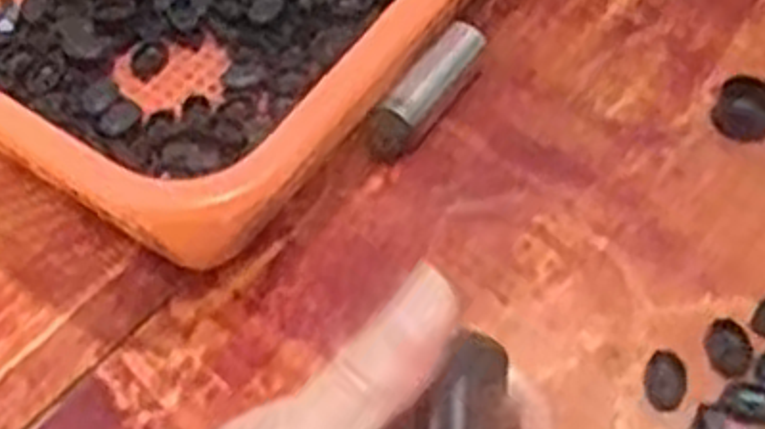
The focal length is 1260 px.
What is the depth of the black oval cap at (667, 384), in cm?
48.6
